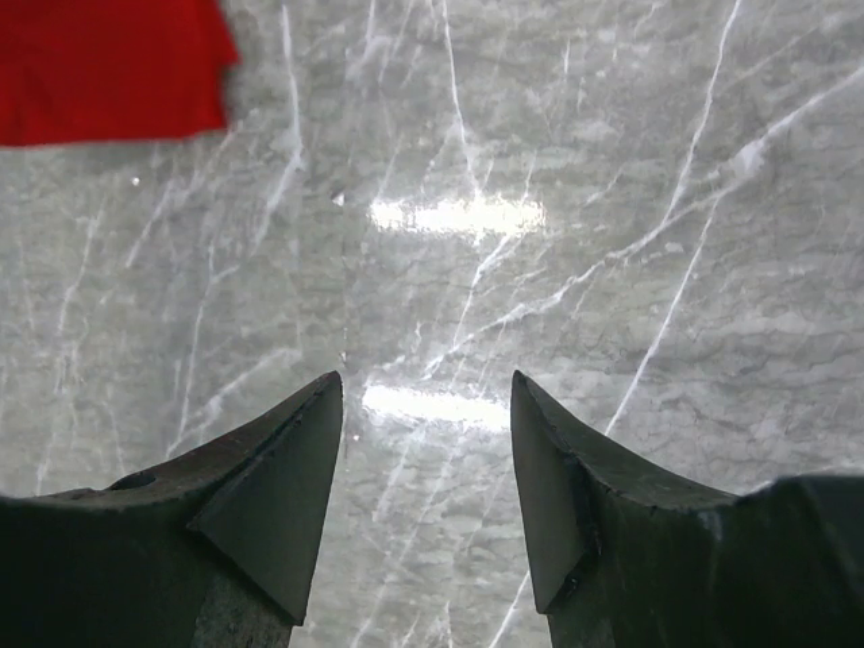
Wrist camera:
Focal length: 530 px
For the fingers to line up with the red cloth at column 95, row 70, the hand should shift 0.239 meters left.
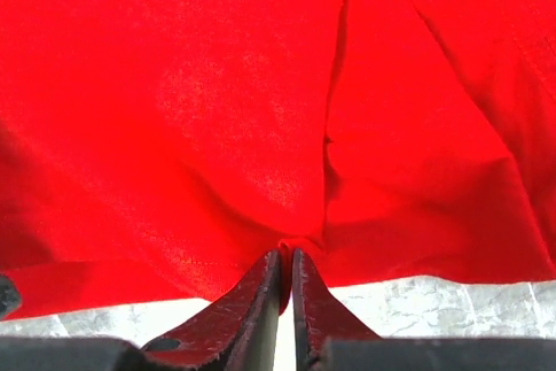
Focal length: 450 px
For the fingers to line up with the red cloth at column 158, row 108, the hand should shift 0.046 meters left.
